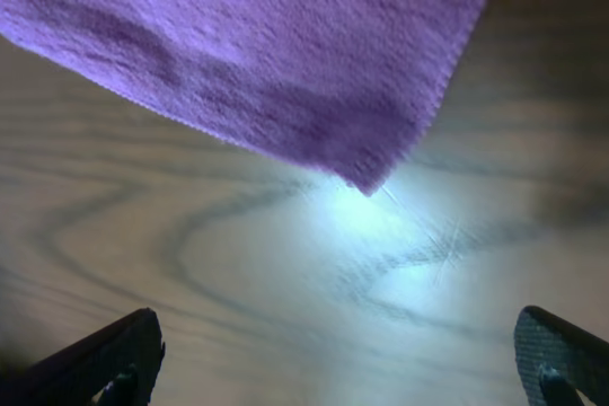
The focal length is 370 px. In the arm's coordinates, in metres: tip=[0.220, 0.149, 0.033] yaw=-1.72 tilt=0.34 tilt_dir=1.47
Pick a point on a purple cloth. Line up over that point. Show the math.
Purple cloth: pixel (307, 78)
Going straight down, the gripper lands at: (375, 245)
Gap right in the image ≈ -0.023 m
Gap up in the image ≈ 0.058 m
Image right, in the arm's axes = (cos(yaw), sin(yaw)) = (cos(-1.72), sin(-1.72)) = (-0.149, -0.989)
Image up, in the arm's axes = (-sin(yaw), cos(yaw)) = (0.989, -0.149)
Move = gap right * image right + gap up * image up = -0.023 * (-0.149, -0.989) + 0.058 * (0.989, -0.149) = (0.061, 0.014) m
Goal = tip + move = (0.220, 0.149) + (0.061, 0.014) = (0.281, 0.163) m
Length of the move = sqrt(0.061^2 + 0.014^2) = 0.063 m
Lined up already (within 0.02 m)? 0.063 >= 0.02, so no
